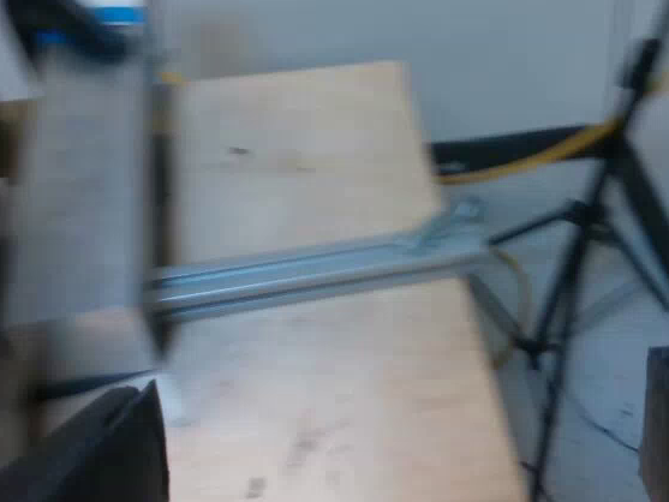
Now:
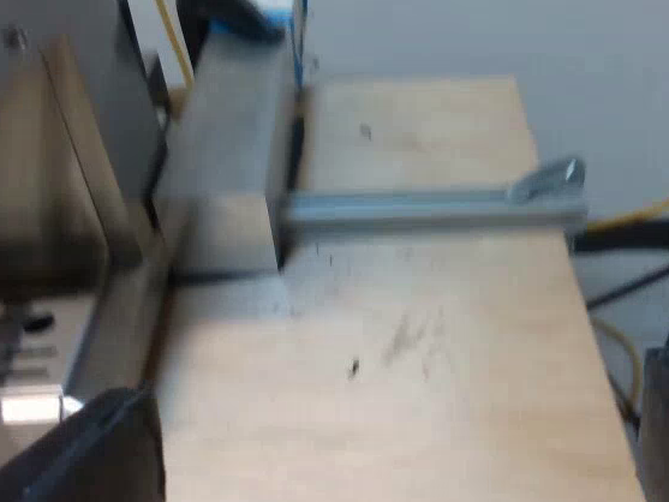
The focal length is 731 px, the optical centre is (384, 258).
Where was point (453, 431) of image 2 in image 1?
out of view
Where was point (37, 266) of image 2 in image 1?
out of view
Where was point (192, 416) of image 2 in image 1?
out of view
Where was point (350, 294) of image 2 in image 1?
[242, 386]
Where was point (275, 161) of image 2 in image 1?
[139, 238]
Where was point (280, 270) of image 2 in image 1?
[161, 362]
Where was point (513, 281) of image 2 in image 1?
[413, 348]
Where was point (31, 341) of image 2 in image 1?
out of view
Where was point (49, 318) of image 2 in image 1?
out of view
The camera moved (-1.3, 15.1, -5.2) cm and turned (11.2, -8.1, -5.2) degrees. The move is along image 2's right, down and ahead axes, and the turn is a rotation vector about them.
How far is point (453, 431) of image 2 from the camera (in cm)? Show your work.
Same point in image 1: out of view, so can't triangulate
Depth ≈ 44.3 cm
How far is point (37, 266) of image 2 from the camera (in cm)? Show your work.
Same point in image 1: out of view, so can't triangulate
Depth ≈ 49.1 cm
